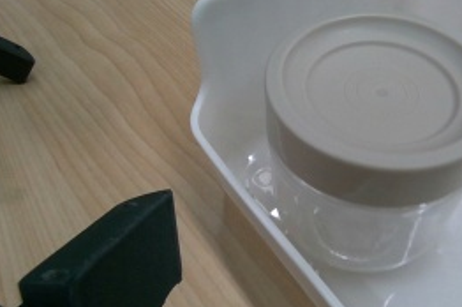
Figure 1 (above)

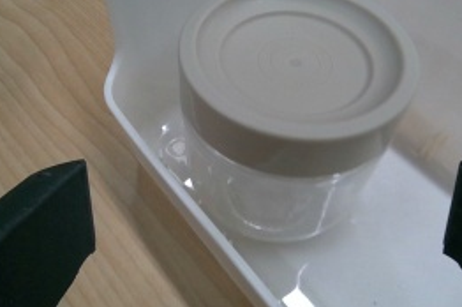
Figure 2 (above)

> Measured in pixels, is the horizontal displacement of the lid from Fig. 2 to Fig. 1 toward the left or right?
Right.
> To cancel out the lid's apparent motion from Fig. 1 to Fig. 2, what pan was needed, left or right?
Left.
